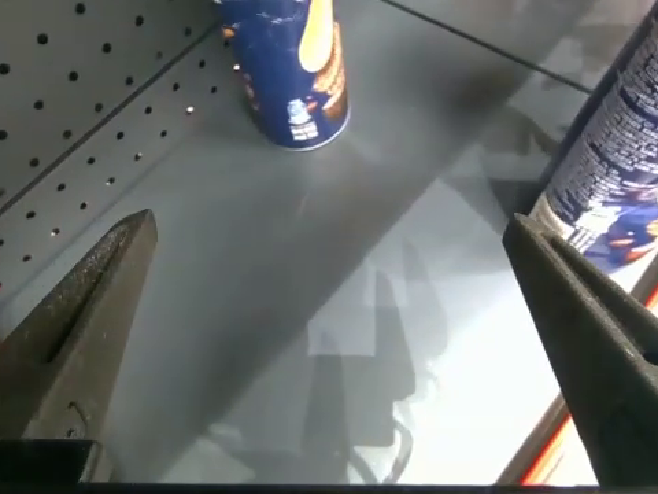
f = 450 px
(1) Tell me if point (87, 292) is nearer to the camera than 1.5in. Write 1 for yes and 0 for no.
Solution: 0
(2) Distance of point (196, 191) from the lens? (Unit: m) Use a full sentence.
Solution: The distance between the lens and point (196, 191) is 0.305m.
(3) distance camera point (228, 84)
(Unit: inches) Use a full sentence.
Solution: The camera sees point (228, 84) at a depth of 13.0in.
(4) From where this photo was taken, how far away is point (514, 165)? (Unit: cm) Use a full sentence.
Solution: The range from the camera to point (514, 165) is 29.7cm.
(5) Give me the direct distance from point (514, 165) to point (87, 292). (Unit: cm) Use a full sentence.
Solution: distance from point (514, 165) to point (87, 292) is roughly 27.5cm
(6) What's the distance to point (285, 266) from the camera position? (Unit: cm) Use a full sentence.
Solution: The z-distance from the camera to point (285, 266) is 27.6cm.
